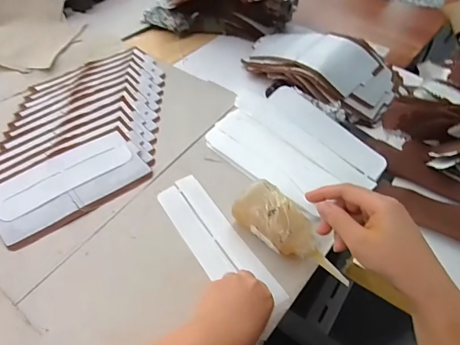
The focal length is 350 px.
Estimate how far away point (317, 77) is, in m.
0.644
